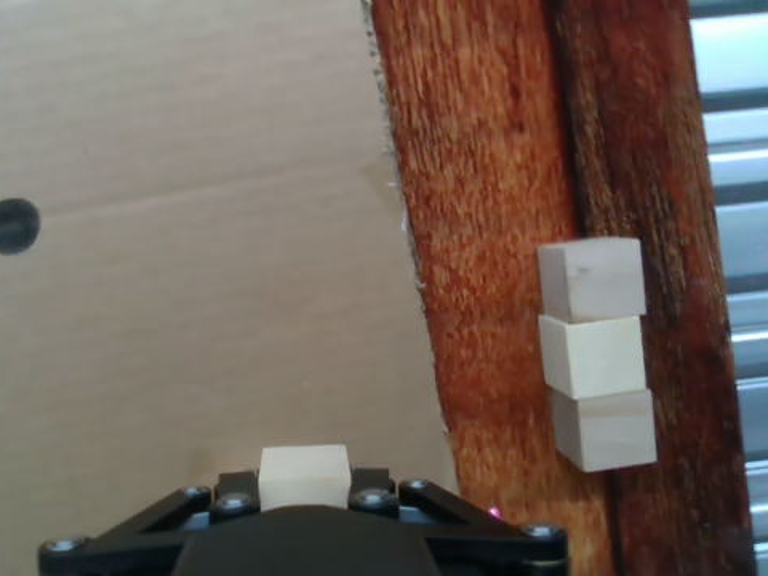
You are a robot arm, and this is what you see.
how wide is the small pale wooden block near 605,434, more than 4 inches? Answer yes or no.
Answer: no
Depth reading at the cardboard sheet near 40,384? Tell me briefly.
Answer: That's 11.7 inches.
